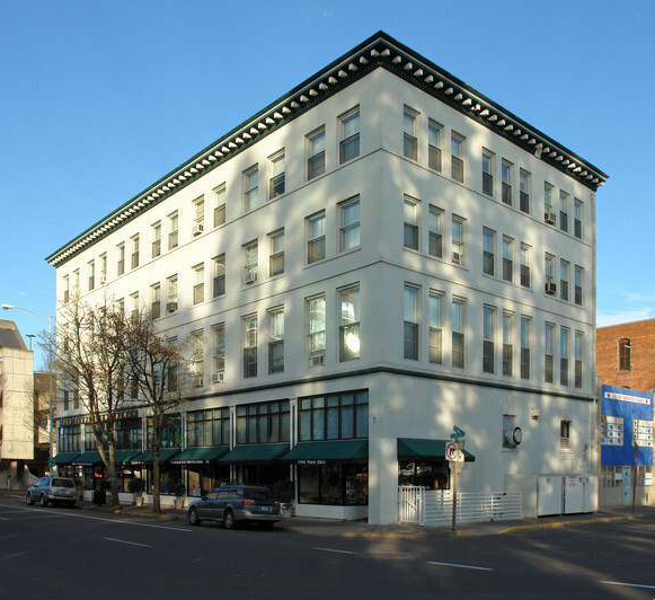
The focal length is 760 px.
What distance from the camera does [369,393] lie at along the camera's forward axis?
27683 mm

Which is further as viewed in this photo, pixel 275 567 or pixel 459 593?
pixel 275 567

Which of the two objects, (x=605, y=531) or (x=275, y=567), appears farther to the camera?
(x=605, y=531)

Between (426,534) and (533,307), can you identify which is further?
(533,307)

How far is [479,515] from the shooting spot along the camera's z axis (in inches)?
1110

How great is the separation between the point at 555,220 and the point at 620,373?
112 ft

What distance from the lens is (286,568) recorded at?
14.7 m

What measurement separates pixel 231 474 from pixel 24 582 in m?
22.4

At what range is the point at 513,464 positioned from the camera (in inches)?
1302

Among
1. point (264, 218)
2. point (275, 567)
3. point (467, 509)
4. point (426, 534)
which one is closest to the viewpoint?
point (275, 567)

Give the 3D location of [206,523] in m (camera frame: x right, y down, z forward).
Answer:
(-4.67, 8.66, 29.37)

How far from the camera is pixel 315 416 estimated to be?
30439mm

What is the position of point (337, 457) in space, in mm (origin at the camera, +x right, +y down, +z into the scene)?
(366, 5686, 27475)

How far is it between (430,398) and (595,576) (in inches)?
616

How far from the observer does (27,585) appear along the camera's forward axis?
1279 centimetres

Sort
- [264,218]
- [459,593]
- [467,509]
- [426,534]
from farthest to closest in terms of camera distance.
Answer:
[264,218], [467,509], [426,534], [459,593]

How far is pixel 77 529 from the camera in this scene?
79.7 ft

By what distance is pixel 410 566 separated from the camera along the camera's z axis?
15.2m

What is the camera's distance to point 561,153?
3771 cm

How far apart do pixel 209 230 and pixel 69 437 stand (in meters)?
24.5

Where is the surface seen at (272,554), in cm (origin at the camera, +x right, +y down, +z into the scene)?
(-126, 581, 1736)

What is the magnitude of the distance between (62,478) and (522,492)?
24.1 metres

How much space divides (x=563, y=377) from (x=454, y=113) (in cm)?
1426
